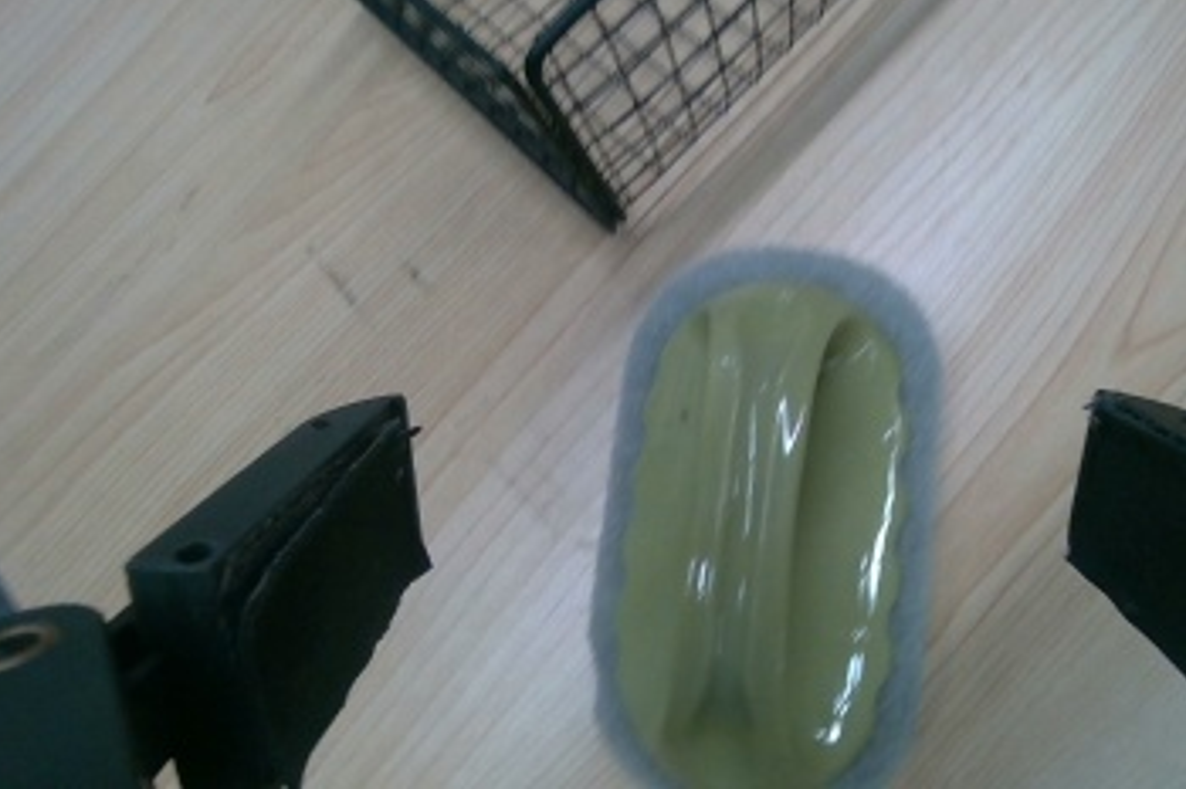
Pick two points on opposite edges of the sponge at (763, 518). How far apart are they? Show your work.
Physical span ≈ 8.5 cm
Edges: (608, 509), (930, 529)
Span in the image = √((930 − 608)² + (529 − 509)²) = 323 px
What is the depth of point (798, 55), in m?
0.22
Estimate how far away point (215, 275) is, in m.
0.25
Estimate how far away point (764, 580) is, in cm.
15.0
